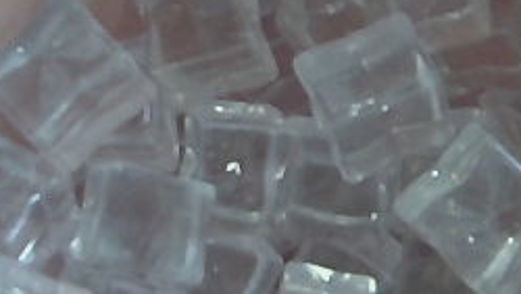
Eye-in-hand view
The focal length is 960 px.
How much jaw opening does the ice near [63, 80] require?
1.0 inches.

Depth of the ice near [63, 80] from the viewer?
7.1 inches.

